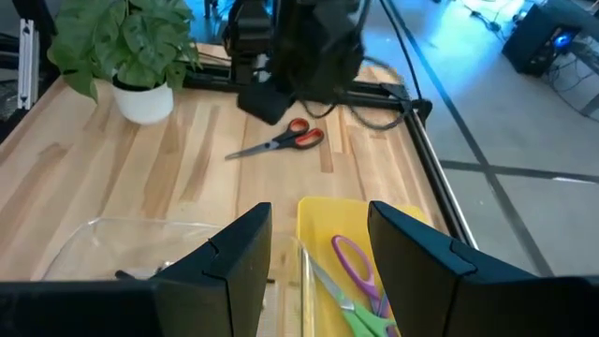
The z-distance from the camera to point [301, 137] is 59cm.
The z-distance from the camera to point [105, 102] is 57cm.
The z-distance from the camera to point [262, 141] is 57cm.
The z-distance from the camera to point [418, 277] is 7cm.
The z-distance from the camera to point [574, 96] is 280cm.
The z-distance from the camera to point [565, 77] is 294cm.
